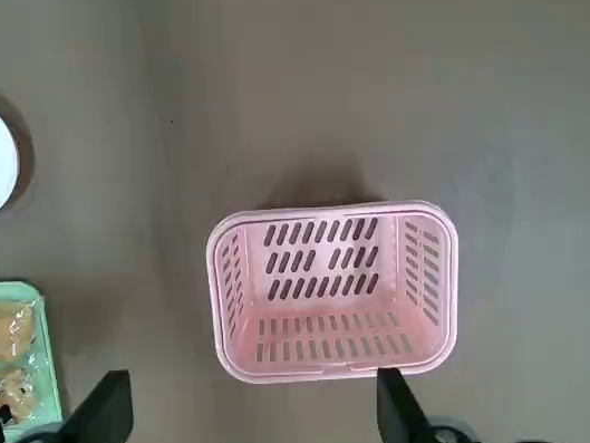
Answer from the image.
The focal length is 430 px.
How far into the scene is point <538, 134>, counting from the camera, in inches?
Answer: Point <538, 134> sits about 23 in away.
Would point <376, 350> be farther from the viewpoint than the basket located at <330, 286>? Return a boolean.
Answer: False
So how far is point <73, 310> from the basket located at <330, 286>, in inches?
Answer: Estimated: 15 in.
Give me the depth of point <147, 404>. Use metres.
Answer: Looks like 0.66 m.
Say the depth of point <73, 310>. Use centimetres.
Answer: Looks like 63 cm.
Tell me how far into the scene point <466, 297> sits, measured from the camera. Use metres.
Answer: Around 0.64 m.
